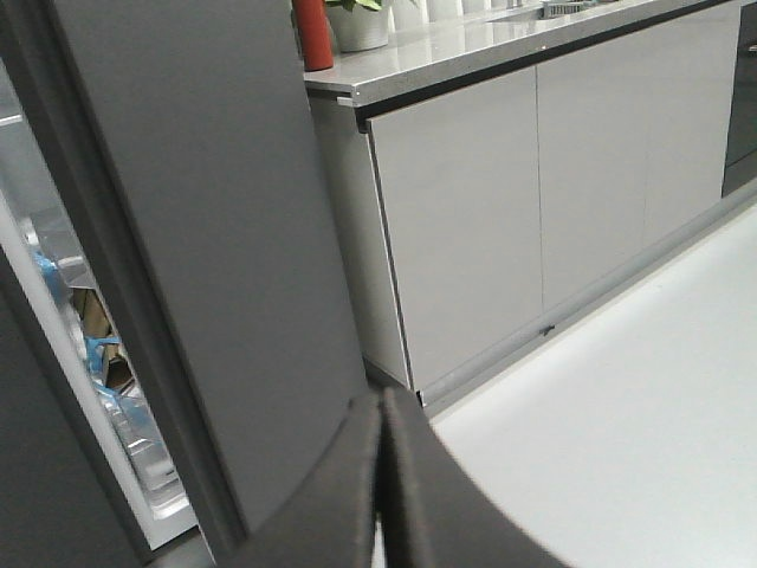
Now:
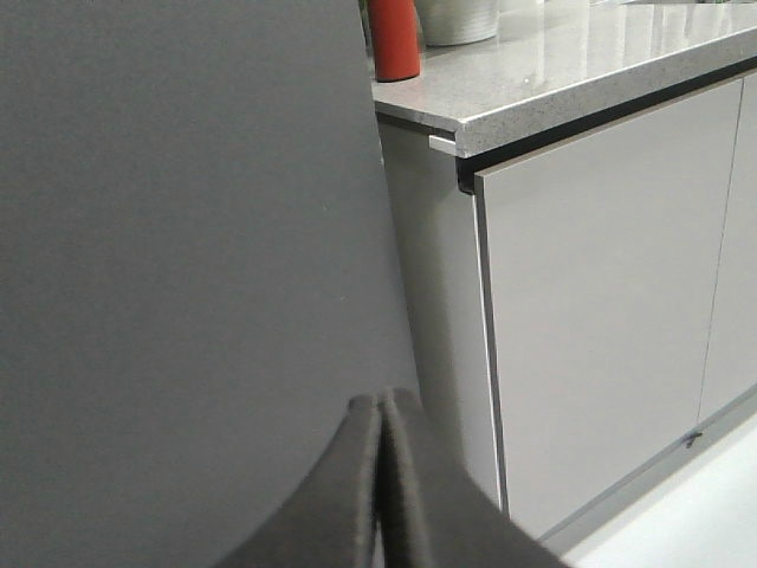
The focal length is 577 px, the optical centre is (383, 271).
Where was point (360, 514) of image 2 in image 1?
on the gripper
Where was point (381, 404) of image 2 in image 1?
on the gripper
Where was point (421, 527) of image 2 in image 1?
on the gripper
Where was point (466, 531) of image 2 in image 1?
on the gripper
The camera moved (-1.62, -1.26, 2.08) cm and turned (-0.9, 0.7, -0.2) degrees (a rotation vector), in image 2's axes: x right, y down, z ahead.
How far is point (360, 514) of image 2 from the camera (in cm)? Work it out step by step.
In image 1: it moves with the camera, so can't triangulate
Estimated depth ≈ 7.3 cm
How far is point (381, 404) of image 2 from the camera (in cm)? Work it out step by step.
In image 1: it moves with the camera, so can't triangulate
Estimated depth ≈ 10.8 cm
